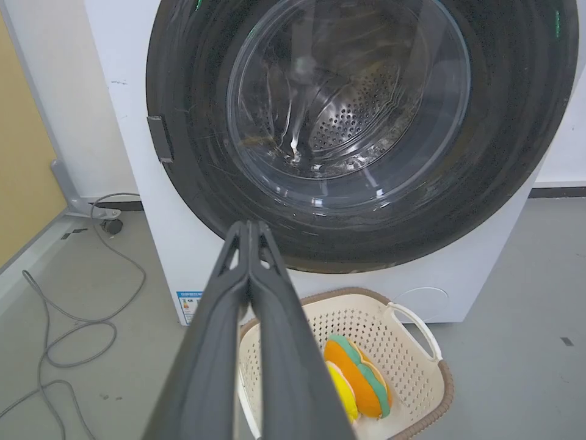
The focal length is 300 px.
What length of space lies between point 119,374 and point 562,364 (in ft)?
2.95

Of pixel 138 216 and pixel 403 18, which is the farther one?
pixel 138 216

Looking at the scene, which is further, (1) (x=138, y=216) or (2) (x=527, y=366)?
(1) (x=138, y=216)

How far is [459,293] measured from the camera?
0.62 metres

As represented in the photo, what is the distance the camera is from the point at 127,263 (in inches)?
33.98

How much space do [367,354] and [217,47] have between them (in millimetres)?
585

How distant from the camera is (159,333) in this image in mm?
668

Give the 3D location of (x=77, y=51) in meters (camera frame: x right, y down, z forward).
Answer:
(-0.600, -0.475, 0.738)

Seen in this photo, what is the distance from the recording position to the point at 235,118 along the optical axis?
1.345 ft

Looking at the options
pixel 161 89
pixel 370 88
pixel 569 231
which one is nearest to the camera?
pixel 161 89

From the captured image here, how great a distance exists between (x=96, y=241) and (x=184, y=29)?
2.975 ft

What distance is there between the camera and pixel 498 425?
53.7 cm

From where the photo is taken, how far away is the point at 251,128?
42.9 centimetres

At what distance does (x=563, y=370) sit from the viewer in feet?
2.03

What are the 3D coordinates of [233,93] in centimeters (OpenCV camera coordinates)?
(-8.0, -16.9, 38.9)

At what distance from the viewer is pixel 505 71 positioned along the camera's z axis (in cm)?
34.1

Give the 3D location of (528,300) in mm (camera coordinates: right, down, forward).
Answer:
(558, 193, 761)

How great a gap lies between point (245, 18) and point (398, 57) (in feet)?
0.67

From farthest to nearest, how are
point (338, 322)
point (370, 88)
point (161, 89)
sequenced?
point (338, 322) > point (370, 88) > point (161, 89)

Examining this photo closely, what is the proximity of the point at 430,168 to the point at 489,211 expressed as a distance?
9.6 cm

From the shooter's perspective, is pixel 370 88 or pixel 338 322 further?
pixel 338 322

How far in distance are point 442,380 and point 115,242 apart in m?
0.96

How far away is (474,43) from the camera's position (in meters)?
0.34
